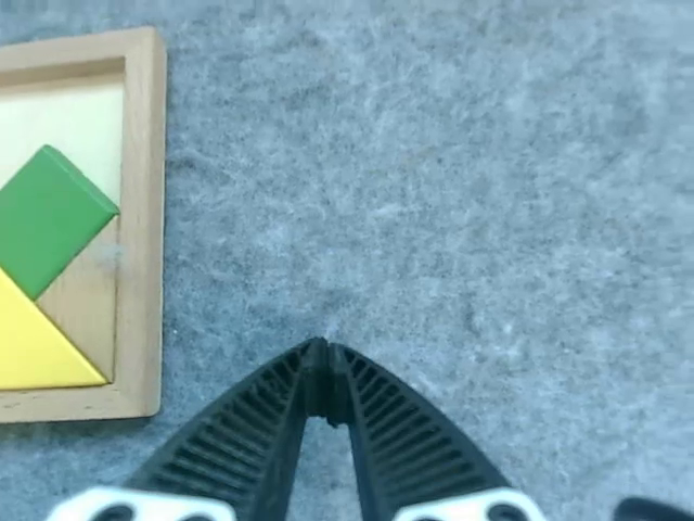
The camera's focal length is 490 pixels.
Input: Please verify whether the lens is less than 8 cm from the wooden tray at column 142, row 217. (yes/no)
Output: no
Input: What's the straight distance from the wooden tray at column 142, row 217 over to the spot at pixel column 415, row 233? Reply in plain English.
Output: Somewhere around 8.1 cm.
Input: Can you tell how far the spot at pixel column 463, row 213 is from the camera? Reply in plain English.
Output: Close to 14.4 cm.
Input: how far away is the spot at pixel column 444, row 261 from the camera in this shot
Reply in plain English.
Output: It's about 14.2 cm away.
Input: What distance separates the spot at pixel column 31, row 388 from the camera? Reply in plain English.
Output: 13.8 cm or so.
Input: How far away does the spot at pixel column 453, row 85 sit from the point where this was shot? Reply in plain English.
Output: Roughly 15.1 cm.
